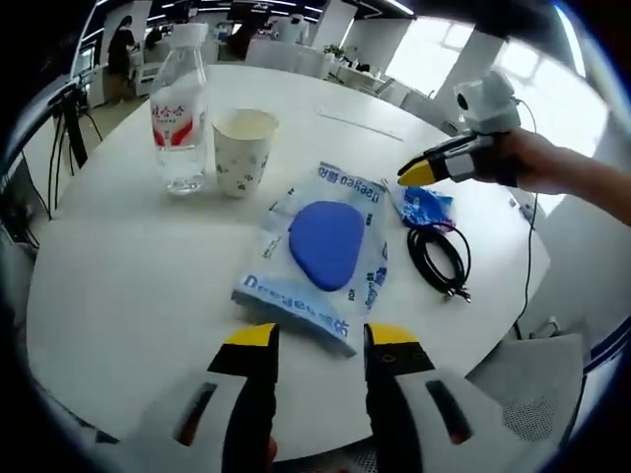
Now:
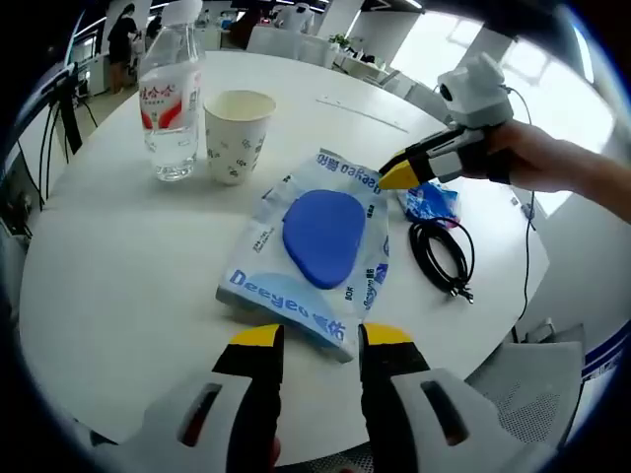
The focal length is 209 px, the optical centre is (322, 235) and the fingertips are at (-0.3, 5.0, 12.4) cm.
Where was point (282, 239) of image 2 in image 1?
[289, 247]
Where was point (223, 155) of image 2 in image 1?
[231, 170]
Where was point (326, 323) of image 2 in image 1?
[331, 322]
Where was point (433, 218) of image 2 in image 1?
[429, 223]
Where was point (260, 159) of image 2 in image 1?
[265, 173]
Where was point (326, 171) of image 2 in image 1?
[327, 184]
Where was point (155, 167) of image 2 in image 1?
[165, 181]
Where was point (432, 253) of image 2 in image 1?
[429, 257]
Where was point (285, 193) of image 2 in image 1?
[290, 205]
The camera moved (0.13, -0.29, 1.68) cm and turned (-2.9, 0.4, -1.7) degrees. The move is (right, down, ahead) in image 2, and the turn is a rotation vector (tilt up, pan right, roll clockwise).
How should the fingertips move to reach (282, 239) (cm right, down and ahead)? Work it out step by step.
Same point in image 1: (289, 247)
Lens distortion: small
Corrected for the turn = (289, 247) rotated by (2.9, -0.4, 1.7) degrees = (287, 235)
Shift in x = 287 − 282 = 5 px, too small to triangulate
Depth by eye ≈ 16.6 cm
Right of the camera = (x − centre x) × depth ÷ focal length = (282 − 322) × 16.6 ÷ 209 = -3.2 cm
Down from the camera = (y − centre y) × depth ÷ focal length = (239 − 235) × 16.6 ÷ 209 = 0.3 cm
Offset = (right, down, depth) − fingertips = (-3.2, 0.3, 16.6) − (-0.3, 5.0, 12.4) = (-2.9, -4.7, 4.2) cm
Between the fingers? no
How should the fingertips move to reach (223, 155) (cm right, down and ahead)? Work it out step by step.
Same point in image 1: (231, 170)
Lens distortion: too large to triangulate
Depth by eye ≈ 15.4 cm
Right of the camera ≈ -8.4 cm
Down from the camera ≈ -6.8 cm
Offset = (right, down, depth) − fingertips = (-8.4, -6.8, 15.4) − (-0.3, 5.0, 12.4) = (-8.1, -11.8, 3.0) cm
Between the fingers? no
